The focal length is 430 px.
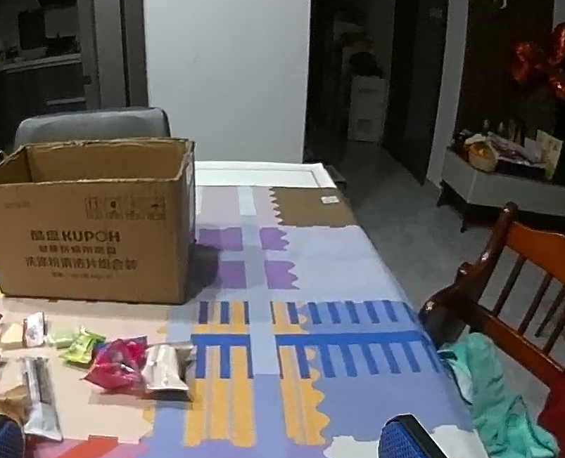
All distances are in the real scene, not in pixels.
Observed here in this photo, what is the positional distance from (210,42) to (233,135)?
373 millimetres

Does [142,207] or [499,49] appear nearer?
[142,207]

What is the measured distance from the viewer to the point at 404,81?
3364mm

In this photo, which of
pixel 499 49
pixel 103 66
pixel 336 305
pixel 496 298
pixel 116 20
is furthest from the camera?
pixel 499 49

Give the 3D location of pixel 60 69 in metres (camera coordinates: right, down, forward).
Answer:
(-1.756, -1.399, 3.105)

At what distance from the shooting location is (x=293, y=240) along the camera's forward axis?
0.62m

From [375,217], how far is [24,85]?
9.785 feet

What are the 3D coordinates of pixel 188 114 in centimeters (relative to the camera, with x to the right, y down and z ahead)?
(-34.0, -43.9, 158.5)

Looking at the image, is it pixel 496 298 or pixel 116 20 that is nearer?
pixel 116 20

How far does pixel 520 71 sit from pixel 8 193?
2.72 metres

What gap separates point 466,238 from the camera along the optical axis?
7.677ft

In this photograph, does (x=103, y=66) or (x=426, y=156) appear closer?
(x=103, y=66)

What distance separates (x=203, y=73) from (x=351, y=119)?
93.73 inches

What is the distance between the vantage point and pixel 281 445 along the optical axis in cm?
32.2

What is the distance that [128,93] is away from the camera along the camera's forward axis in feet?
5.14

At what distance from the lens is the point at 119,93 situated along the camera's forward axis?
63.97 inches

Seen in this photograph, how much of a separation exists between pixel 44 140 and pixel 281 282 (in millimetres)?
682

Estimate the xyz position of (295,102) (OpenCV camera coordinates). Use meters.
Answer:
(0.063, -0.482, 1.618)

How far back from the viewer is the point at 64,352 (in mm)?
370

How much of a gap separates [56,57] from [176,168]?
11.016 feet

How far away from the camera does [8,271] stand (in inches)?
16.85

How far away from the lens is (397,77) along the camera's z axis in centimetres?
339.7

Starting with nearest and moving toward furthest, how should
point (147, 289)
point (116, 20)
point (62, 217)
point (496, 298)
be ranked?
point (62, 217), point (147, 289), point (116, 20), point (496, 298)
